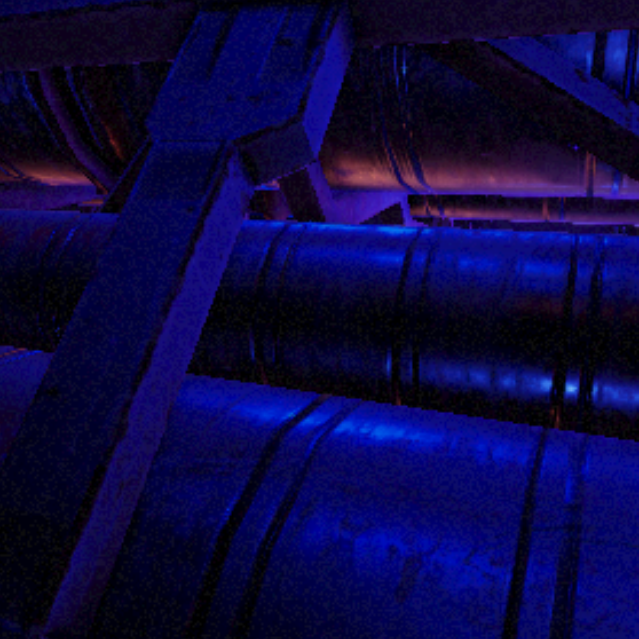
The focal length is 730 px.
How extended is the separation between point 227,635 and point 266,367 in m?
1.44

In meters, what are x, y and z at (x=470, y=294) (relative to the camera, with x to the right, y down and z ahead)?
(0.45, -0.08, 2.35)

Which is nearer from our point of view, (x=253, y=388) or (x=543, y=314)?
(x=253, y=388)

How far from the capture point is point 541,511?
1334 mm

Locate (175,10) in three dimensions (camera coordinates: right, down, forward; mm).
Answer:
(-379, -798, 1853)

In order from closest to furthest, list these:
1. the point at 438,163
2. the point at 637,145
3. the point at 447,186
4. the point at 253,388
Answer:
the point at 253,388 → the point at 637,145 → the point at 438,163 → the point at 447,186

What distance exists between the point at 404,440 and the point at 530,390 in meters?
0.90

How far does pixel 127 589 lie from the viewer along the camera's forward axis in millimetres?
1330

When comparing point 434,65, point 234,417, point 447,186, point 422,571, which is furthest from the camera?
point 447,186

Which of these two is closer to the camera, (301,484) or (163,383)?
(163,383)

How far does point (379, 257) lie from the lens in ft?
8.23

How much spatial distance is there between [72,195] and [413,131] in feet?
8.42

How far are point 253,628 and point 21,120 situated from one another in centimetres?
286

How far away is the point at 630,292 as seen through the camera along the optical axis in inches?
88.0

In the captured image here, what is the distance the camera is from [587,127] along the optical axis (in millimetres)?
2257

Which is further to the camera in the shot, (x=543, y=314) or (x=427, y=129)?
(x=427, y=129)

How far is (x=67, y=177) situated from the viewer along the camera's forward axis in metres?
3.74

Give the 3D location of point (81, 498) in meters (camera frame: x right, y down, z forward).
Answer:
(-0.38, 0.28, 1.11)

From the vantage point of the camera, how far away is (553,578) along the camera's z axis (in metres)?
1.23

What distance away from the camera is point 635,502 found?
4.38 feet

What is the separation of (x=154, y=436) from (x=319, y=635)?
431mm

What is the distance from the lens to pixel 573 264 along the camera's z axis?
2.32m

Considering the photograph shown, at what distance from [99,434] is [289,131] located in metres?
0.74
